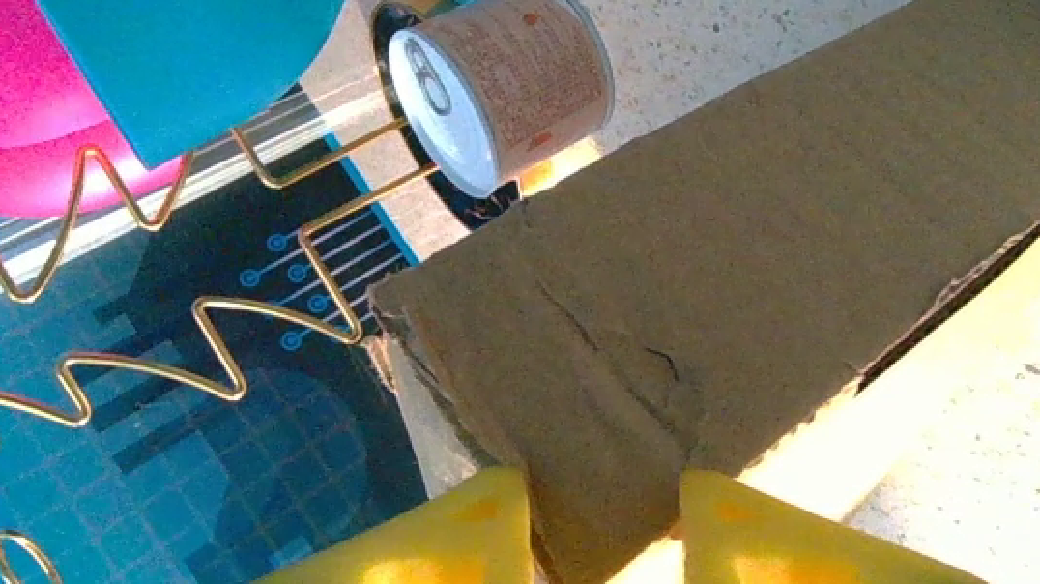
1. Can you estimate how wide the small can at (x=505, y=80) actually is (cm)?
around 6.6 centimeters
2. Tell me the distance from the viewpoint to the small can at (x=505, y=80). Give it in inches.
around 11.3 inches
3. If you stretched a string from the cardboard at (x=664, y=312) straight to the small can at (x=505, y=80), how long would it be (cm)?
around 19.2 centimeters
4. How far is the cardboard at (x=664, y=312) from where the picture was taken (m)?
around 0.113 meters
